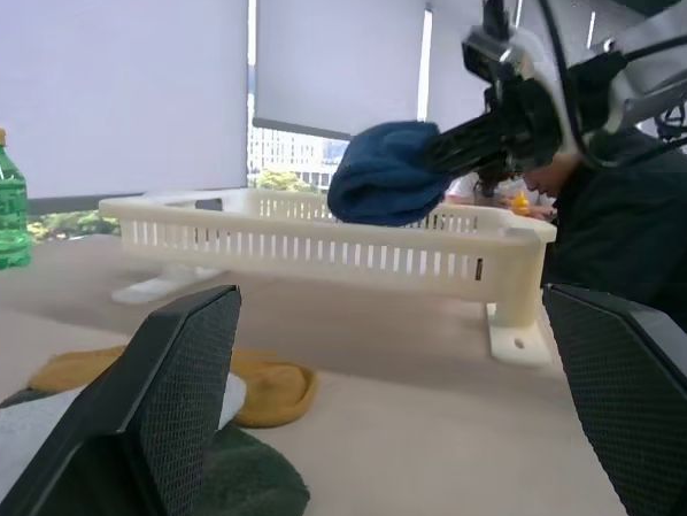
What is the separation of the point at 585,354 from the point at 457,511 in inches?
5.31

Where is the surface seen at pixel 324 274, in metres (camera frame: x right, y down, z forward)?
(-0.014, 0.012, 0.331)

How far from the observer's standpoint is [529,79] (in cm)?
30.2

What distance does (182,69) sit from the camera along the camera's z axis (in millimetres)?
955

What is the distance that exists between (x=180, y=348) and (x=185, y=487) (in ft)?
0.070

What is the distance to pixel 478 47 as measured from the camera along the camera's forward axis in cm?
31.5

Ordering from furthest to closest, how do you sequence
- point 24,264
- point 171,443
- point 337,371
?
point 24,264, point 337,371, point 171,443

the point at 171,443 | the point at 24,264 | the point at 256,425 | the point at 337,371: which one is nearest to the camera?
the point at 171,443

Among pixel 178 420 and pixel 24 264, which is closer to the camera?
pixel 178 420

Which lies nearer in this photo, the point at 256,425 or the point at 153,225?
the point at 256,425

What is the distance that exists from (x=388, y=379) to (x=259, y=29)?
3.449 ft

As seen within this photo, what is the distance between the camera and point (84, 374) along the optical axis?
26.3 cm

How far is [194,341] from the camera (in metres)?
0.076

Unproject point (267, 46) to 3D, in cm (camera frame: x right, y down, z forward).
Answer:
(-19.1, -53.0, 114.0)

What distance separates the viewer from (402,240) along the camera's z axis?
30.2 centimetres

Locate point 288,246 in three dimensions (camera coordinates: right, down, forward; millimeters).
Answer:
(-39, -8, 330)

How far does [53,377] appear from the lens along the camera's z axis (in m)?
0.252

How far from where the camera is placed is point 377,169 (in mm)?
326

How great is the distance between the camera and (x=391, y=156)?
33.1cm

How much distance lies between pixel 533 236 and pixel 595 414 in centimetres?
25.2

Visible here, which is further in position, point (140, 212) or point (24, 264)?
point (24, 264)

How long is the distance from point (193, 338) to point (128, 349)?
0.41 inches

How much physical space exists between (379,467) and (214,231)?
0.680ft
